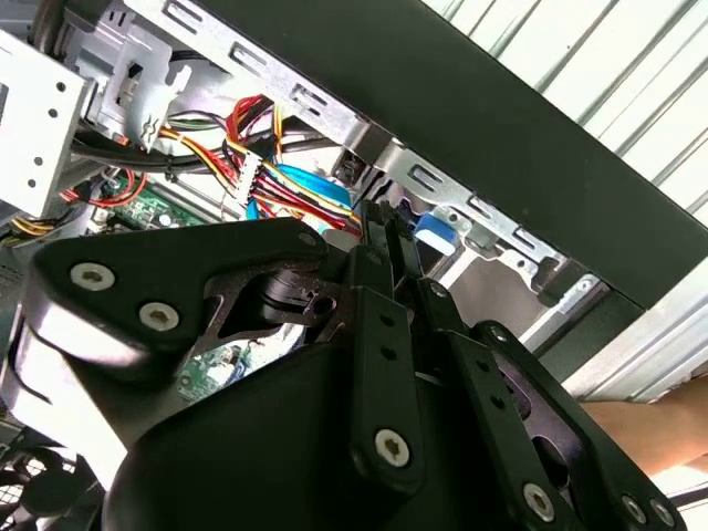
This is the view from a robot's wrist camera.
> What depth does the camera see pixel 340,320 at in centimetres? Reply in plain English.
Its depth is about 9.9 centimeters.
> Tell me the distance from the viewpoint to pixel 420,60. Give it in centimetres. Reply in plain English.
It's about 13.0 centimeters away.
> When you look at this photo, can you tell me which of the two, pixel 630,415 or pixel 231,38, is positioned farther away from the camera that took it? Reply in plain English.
Pixel 630,415 lies farther out.
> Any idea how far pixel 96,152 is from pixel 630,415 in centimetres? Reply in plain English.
I get 46.3 centimeters.
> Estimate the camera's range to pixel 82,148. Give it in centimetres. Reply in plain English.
Roughly 21.6 centimeters from the viewpoint.
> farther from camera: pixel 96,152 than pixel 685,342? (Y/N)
N.
